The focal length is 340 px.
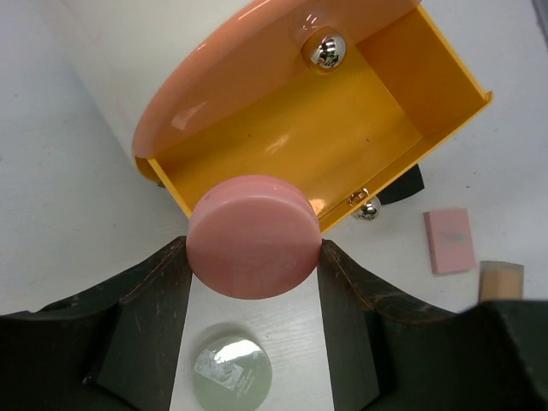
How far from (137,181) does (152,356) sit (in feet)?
0.942

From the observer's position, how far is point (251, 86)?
0.181m

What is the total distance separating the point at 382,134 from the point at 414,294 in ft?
0.664

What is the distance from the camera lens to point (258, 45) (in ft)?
0.486

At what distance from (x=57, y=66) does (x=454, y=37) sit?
48.9cm

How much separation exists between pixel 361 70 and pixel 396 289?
262 millimetres

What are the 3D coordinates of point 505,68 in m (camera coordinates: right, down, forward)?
(0.325, -0.191, 0.454)

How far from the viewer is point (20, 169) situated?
334 mm

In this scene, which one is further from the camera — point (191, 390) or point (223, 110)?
point (191, 390)

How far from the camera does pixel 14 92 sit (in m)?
0.343

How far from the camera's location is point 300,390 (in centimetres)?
35.3

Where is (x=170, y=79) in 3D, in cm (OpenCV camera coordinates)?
(-4.1, -5.5, 14.2)

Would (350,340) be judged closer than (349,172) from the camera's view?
Yes

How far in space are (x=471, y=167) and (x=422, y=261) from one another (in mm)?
141

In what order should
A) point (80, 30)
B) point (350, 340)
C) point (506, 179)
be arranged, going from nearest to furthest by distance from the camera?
1. point (350, 340)
2. point (80, 30)
3. point (506, 179)

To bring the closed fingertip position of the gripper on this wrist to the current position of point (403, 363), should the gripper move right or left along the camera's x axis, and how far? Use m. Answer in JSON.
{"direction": "right", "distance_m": 0.028}

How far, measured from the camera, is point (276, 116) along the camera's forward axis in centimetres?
28.2

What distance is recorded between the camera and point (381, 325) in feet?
0.209

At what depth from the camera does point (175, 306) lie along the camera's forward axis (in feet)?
0.385

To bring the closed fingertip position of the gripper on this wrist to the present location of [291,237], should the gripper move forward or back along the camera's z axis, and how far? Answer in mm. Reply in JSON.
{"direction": "back", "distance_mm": 18}

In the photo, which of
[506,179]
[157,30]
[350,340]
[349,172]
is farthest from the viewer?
[506,179]

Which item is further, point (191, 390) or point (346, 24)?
point (191, 390)

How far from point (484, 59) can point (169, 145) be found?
0.466 meters

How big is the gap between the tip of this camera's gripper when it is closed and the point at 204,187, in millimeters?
128

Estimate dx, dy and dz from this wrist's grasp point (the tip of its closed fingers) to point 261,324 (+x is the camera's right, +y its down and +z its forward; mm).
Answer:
(-1, 106, 206)

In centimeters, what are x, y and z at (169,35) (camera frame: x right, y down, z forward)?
(-4.0, -7.2, 13.8)

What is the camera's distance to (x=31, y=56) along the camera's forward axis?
35.0cm
